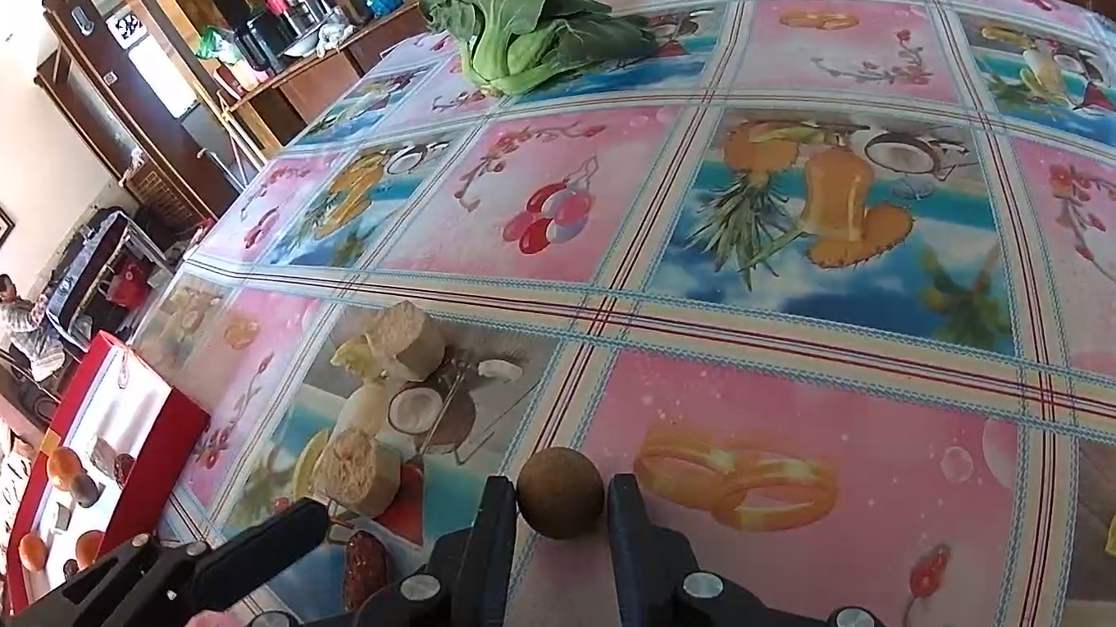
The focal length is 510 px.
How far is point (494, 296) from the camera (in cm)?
18.9
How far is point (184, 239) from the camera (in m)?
3.138
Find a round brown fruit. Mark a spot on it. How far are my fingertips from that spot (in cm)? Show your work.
Where the fingertips would meet: pixel (565, 499), depth ~ 12.9 cm
Round brown fruit: pixel (559, 491), depth ~ 11.8 cm
Ahead = object depth - fingertip depth = 11.8 - 12.9 = -1.1 cm
Right of the fingertips ~ -0.1 cm
Down from the fingertips ~ -0.5 cm
Straight-line distance = sqrt(ahead**2 + right**2 + down**2) = sqrt((-1.1)**2 + (-0.1)**2 + (-0.5)**2) = 1.2 cm
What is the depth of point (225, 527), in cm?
17.7
